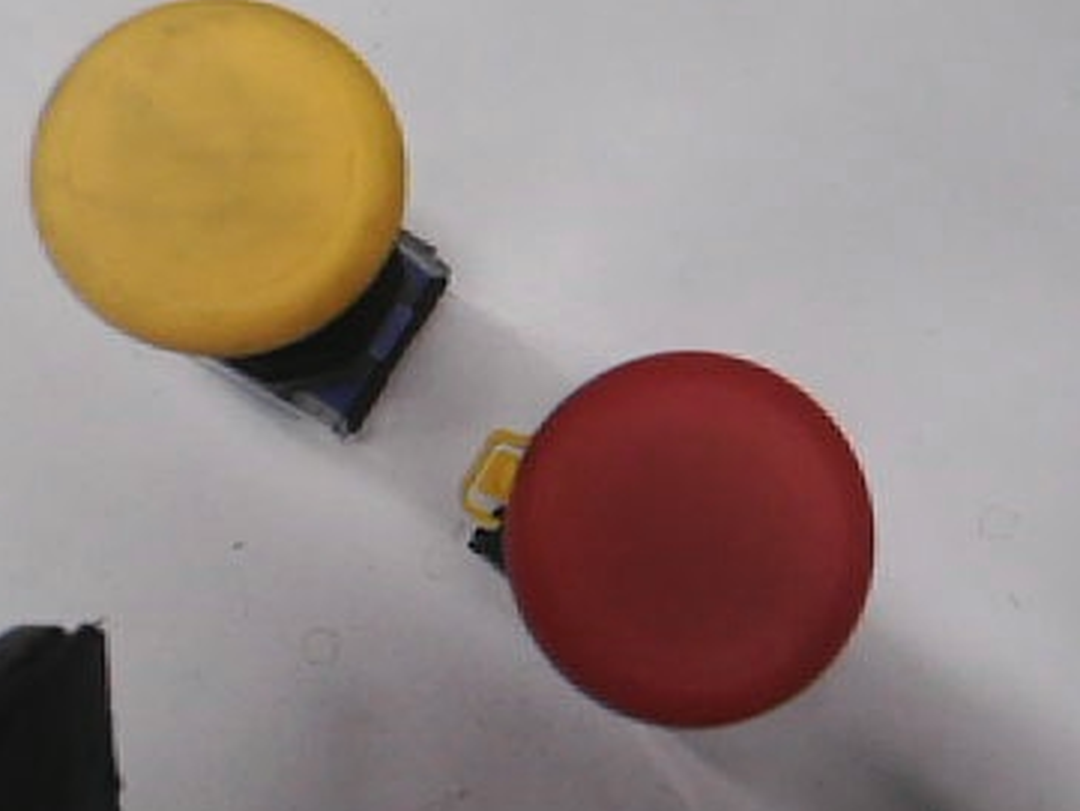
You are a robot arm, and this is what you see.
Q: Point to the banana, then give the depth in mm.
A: Not visible
